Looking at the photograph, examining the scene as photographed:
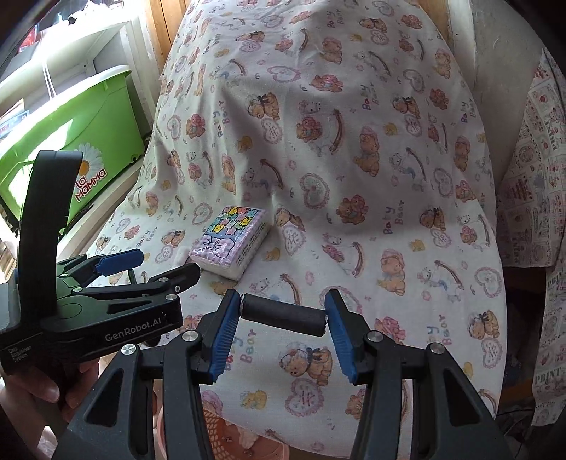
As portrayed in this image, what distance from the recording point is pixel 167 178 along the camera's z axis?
28.3 cm

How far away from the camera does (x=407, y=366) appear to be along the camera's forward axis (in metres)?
0.059

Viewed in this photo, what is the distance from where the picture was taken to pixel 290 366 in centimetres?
13.6

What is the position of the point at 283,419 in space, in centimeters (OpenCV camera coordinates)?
(0.1, 12.1, 10.8)

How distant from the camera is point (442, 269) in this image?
163 mm

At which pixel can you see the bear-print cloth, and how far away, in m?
(353,176), 0.186 m

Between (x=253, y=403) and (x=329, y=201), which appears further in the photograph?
(x=329, y=201)

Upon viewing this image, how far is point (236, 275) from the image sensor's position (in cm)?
18.5

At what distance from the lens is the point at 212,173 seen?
0.250 metres

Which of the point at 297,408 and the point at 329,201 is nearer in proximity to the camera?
the point at 297,408

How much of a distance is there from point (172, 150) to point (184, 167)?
0.036 metres

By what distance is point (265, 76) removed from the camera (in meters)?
0.169

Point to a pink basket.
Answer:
[226, 442]

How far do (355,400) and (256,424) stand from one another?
0.069m

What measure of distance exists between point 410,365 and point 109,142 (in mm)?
619

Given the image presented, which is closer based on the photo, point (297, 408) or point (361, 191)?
point (297, 408)

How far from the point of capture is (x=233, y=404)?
118 mm

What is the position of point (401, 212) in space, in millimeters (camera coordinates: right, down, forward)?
(123, -27, 200)

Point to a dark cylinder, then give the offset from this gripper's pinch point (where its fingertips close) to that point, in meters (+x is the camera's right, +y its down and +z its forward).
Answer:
(283,314), offset (-0.001, 0.004, -0.018)

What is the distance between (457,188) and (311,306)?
22.7 cm
